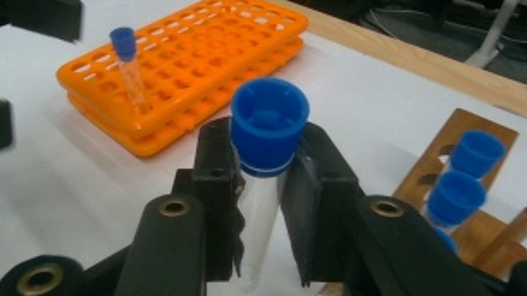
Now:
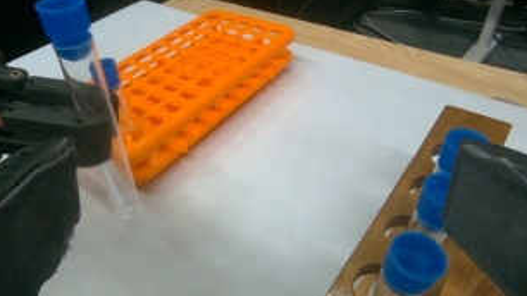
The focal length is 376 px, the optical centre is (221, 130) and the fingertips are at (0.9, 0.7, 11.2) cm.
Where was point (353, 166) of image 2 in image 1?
[357, 159]
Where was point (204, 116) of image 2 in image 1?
[212, 95]
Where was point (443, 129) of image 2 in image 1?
[453, 131]
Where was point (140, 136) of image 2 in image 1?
[149, 110]
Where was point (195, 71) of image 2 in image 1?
[207, 50]
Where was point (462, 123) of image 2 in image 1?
[472, 126]
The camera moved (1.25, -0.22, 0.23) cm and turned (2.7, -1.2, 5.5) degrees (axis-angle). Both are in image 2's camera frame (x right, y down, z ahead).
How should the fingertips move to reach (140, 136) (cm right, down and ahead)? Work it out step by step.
Same point in image 1: (149, 110)
Lens distortion: small
Without the rotation = (149, 110) rotated by (-2.7, 1.2, -5.5) degrees = (156, 134)
Parallax in x = 156 - 140 = 16 px
Pixels from centre = 156 - 221 = -65 px
Depth = (focal length * move right - pixels from centre * move ahead) / parallax = (376 * 1.25 - (-65) * 0.23) / 16 = (470 - (-14.95)) / 16 = 484.95 / 16 = 30.3 cm
Right of the camera = (x - centre x) * depth / focal length = (140 - 221) * 30.3 / 376 = -6.5 cm
Down from the camera = (y - centre y) * depth / focal length = (136 - 130) * 30.3 / 376 = 0.5 cm
Offset = (right, down, depth) - fingertips = (-6.5, 0.5, 30.3) - (0.9, 0.7, 11.2) = (-7.4, -0.2, 19.1) cm
Would closing now pinch that exact spot? no
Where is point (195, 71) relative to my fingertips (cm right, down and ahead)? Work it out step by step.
Same point in image 1: (207, 50)
Lens distortion: small
Without the rotation = (207, 50) rotated by (-2.7, 1.2, -5.5) degrees = (208, 70)
Parallax in x = 208 - 195 = 13 px
Pixels from centre = 208 - 221 = -13 px
Depth = (focal length * move right - pixels from centre * move ahead) / parallax = (376 * 1.25 - (-13) * 0.23) / 13 = (470 - (-2.99)) / 13 = 472.99 / 13 = 36.4 cm
Right of the camera = (x - centre x) * depth / focal length = (195 - 221) * 36.4 / 376 = -2.5 cm
Down from the camera = (y - centre y) * depth / focal length = (71 - 130) * 36.4 / 376 = -5.7 cm
Offset = (right, down, depth) - fingertips = (-2.5, -5.7, 36.4) - (0.9, 0.7, 11.2) = (-3.4, -6.4, 25.2) cm
Would closing now pinch that exact spot? no
